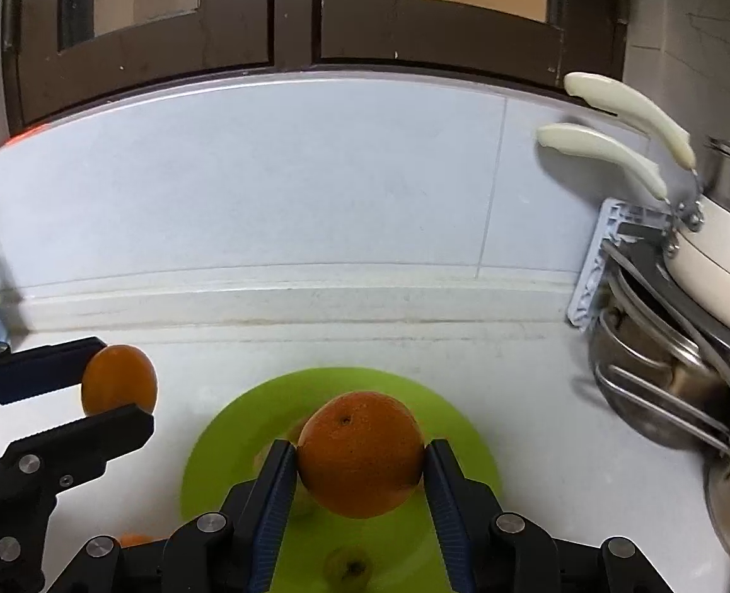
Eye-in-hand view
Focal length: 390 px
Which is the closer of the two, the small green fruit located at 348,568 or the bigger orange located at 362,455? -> the bigger orange
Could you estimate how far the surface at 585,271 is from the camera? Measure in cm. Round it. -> 38 cm
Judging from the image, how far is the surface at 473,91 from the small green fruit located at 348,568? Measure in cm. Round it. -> 38 cm
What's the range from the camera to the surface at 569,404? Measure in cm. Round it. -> 32 cm
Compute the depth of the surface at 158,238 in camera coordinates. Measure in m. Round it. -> 0.36 m
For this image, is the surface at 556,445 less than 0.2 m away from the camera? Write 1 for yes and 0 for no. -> 0
